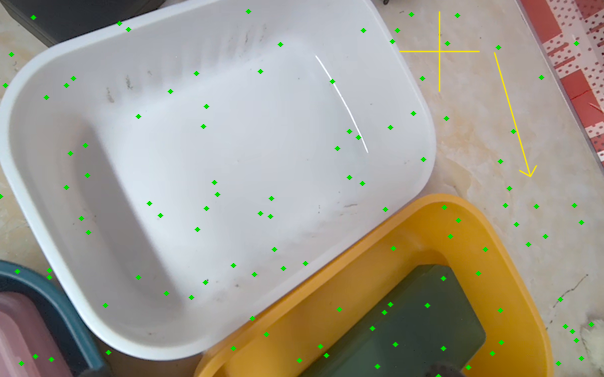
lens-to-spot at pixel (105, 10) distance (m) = 0.211
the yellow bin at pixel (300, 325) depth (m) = 0.247
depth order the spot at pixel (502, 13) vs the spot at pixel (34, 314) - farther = spot at pixel (502, 13)
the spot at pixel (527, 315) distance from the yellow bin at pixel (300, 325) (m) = 0.163
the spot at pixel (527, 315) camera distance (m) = 0.258
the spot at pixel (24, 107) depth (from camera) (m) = 0.153
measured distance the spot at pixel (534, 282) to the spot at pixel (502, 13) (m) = 0.279
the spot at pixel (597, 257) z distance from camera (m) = 0.406
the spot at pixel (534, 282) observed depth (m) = 0.360
